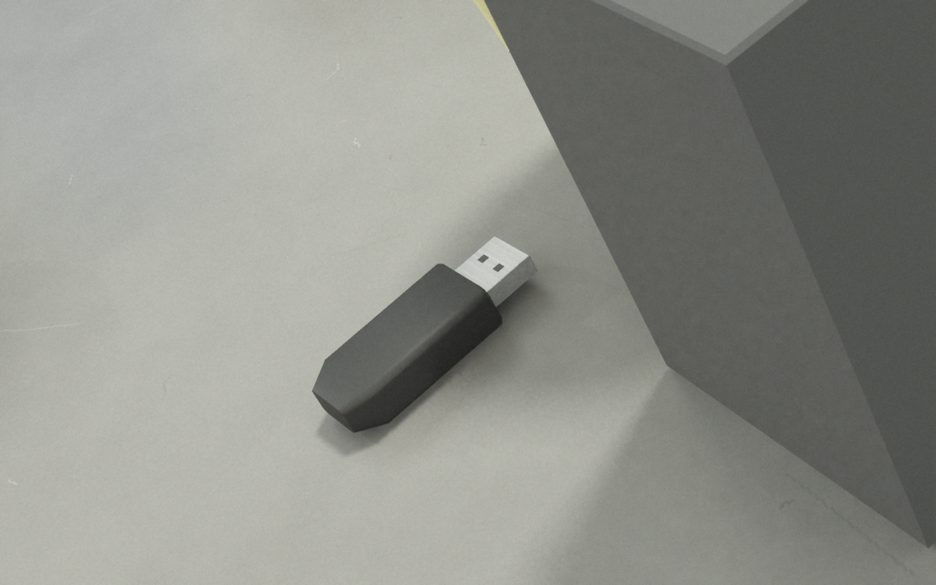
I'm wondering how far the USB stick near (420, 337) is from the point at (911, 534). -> approx 108 millimeters
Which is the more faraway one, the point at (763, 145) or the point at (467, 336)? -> The point at (467, 336).
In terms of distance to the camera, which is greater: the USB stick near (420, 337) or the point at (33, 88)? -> The point at (33, 88) is further away.
